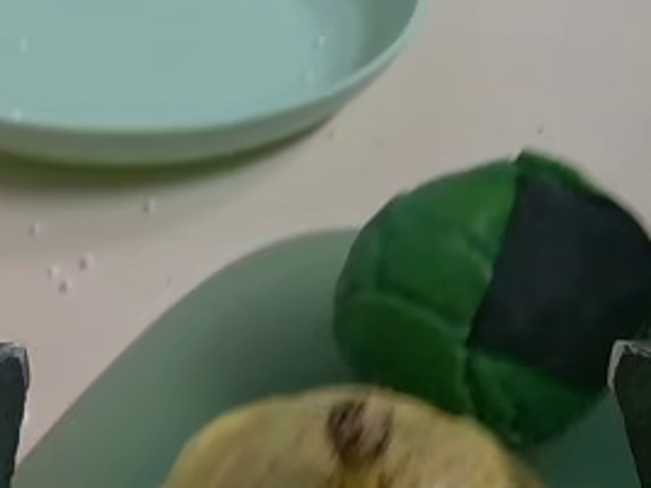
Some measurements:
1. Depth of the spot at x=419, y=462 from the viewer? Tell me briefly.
The spot at x=419, y=462 is at a depth of 9.6 cm.
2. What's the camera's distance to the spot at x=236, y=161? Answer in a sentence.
The z-distance from the camera to the spot at x=236, y=161 is 27.1 cm.
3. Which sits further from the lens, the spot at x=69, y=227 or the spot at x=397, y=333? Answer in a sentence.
Of the spot at x=397, y=333 and the spot at x=69, y=227, the camera is farther from the spot at x=69, y=227.
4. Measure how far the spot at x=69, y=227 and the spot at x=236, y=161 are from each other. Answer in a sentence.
The estimated distance from the spot at x=236, y=161 to the spot at x=69, y=227 is 5.3 cm.
